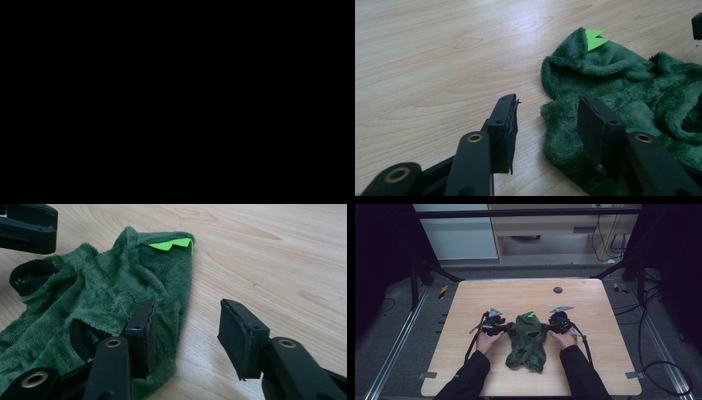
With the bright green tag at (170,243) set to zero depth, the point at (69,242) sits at 6.3 cm.
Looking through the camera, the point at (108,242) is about 21.7 cm away.
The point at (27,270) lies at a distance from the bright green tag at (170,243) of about 13.1 cm.
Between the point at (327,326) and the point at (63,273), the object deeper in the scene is the point at (63,273).
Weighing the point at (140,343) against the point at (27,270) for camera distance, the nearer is the point at (140,343).
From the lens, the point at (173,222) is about 21.6 cm away.
